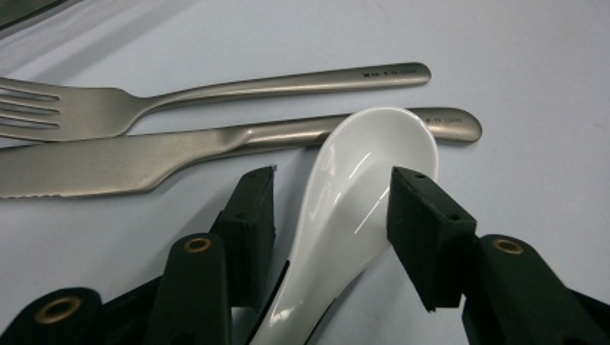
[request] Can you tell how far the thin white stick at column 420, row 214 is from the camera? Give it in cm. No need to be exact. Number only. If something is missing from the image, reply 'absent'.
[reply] absent
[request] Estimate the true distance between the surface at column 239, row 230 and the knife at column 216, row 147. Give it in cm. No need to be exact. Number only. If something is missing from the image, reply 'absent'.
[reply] 5
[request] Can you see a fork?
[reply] Yes.
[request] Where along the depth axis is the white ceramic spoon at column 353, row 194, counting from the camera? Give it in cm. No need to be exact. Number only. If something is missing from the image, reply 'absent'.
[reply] 10
